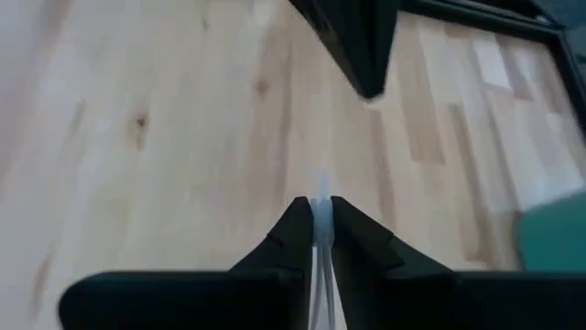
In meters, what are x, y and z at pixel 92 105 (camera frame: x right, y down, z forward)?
(-0.174, -0.050, 0.259)

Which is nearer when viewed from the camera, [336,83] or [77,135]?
[77,135]

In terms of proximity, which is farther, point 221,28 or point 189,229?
point 221,28

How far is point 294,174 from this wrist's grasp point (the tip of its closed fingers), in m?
0.173

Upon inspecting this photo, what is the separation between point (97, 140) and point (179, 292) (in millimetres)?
265

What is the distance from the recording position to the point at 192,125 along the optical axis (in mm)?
275

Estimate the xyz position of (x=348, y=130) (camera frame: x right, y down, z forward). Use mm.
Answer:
(58, -35, 314)

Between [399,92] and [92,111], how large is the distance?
31.5 centimetres

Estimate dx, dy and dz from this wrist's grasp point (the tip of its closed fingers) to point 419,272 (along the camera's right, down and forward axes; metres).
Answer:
(0.014, 0.003, -0.051)

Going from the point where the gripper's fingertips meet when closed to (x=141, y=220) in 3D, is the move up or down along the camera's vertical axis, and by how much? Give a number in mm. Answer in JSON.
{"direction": "down", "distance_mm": 26}

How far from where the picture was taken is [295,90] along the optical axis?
1.035 ft

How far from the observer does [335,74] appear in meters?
0.336

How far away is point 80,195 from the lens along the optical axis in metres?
0.232

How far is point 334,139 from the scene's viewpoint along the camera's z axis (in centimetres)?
30.6

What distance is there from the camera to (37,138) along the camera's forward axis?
239mm

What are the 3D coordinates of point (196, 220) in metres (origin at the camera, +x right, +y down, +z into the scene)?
(-0.079, 0.047, 0.246)

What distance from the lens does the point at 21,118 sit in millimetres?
241

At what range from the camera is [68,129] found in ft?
0.811

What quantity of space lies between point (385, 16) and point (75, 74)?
0.272m

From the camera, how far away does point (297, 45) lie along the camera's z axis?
0.338 meters

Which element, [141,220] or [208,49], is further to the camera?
[208,49]

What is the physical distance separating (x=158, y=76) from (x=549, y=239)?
393 mm

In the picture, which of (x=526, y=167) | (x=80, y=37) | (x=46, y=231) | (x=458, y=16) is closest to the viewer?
(x=46, y=231)

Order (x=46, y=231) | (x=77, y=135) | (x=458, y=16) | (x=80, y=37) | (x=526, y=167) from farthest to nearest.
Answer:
1. (x=458, y=16)
2. (x=526, y=167)
3. (x=80, y=37)
4. (x=77, y=135)
5. (x=46, y=231)

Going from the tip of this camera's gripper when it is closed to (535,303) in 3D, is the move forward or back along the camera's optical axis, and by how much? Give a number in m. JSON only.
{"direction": "back", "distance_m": 0.074}

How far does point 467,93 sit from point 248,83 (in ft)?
0.903

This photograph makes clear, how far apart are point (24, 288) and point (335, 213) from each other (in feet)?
0.777
